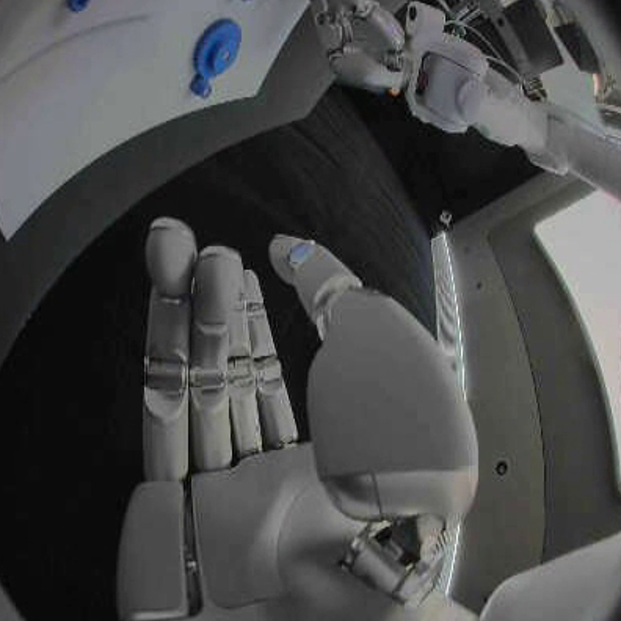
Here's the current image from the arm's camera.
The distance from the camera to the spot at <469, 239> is 233.3 cm.
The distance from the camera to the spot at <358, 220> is 136.6 cm.
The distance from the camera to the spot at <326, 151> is 132.2 cm.
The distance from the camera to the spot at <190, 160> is 30.0 cm.
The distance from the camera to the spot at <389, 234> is 169.2 cm.
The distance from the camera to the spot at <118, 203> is 19.4 cm.
